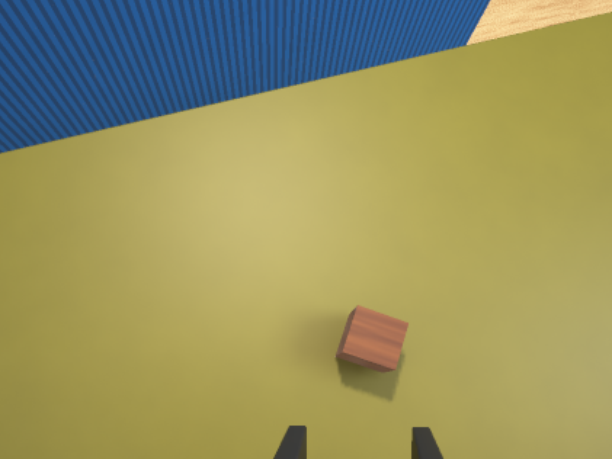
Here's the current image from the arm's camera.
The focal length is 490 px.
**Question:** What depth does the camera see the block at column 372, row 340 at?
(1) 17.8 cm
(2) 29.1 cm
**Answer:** 2

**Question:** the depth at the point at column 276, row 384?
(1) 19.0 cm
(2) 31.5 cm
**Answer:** 2

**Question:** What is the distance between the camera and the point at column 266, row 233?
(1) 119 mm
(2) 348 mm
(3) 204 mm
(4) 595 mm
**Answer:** 2

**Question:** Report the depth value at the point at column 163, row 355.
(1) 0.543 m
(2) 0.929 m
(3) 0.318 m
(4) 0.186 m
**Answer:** 3

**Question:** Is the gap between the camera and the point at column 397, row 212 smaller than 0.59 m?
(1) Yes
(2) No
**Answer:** 1

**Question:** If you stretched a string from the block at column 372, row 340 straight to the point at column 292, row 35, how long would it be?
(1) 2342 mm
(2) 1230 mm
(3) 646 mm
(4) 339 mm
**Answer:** 3

